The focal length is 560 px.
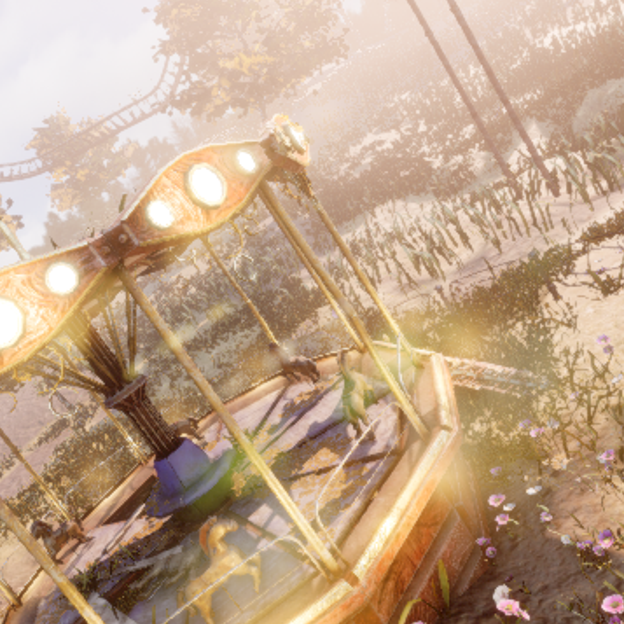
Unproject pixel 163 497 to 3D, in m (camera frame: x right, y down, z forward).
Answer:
(-2.22, 2.75, 7.86)

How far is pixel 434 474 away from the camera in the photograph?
18.9ft

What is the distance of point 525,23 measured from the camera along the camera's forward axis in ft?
139

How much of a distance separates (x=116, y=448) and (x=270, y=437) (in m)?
8.20

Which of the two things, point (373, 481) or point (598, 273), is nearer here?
point (373, 481)

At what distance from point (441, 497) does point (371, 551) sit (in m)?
1.66

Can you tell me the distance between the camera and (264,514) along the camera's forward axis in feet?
22.7

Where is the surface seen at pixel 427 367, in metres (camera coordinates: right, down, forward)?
(1.51, 0.80, 8.02)

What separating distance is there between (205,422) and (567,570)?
7406 mm

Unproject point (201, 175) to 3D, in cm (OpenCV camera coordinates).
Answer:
(-96, -114, 470)

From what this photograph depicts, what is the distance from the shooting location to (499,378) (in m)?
8.63

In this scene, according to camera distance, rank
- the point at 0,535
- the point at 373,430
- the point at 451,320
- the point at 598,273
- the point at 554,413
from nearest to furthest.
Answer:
the point at 373,430 < the point at 554,413 < the point at 598,273 < the point at 451,320 < the point at 0,535

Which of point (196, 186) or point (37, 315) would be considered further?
point (196, 186)

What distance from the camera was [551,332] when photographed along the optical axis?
1027cm

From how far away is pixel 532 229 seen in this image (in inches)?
589

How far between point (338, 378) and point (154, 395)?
33.9 feet

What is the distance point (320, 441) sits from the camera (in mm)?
7990

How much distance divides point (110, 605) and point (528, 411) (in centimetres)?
652

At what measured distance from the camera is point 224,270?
10.8 m

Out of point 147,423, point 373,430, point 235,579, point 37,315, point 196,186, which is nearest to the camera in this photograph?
point 37,315

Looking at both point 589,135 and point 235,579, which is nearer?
point 235,579

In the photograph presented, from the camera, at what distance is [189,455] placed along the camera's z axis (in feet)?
25.7

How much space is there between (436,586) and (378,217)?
821 inches
